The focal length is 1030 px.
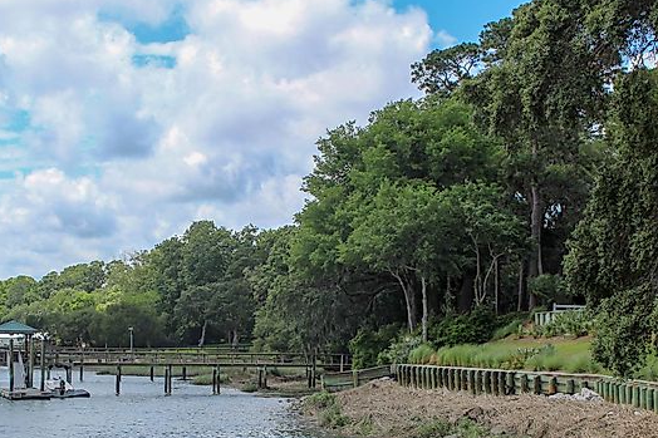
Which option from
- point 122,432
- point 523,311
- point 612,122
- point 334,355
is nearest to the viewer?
point 612,122

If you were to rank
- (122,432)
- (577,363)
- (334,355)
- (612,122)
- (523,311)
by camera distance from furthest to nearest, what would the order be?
1. (334,355)
2. (523,311)
3. (122,432)
4. (577,363)
5. (612,122)

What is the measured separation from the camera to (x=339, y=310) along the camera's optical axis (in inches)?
2500

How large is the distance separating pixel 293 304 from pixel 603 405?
38077 millimetres

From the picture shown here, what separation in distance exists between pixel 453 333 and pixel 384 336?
33.8ft

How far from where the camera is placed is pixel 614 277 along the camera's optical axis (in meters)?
24.1

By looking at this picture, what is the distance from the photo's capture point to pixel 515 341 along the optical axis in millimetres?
46369

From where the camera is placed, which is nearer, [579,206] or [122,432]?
[122,432]

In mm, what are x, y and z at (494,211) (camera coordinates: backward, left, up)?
(-52978, -8432, 374)

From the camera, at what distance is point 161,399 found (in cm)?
5810

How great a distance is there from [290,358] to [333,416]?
33936 millimetres

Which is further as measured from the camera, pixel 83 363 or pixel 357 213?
pixel 83 363

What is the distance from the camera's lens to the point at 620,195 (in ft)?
79.2

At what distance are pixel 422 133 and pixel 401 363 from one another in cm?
1340

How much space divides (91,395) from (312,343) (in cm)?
1501

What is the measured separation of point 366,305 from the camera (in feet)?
211

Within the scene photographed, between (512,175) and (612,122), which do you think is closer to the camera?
(612,122)

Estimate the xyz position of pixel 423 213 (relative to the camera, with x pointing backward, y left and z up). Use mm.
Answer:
(-51309, -4700, 240)

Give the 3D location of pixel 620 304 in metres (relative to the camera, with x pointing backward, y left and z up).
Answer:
(-22.93, -6.44, -1.89)

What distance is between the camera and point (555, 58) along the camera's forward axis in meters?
23.7

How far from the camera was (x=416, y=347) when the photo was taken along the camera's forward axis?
175ft

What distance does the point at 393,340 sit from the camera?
190 ft

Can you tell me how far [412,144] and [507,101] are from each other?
31995 mm
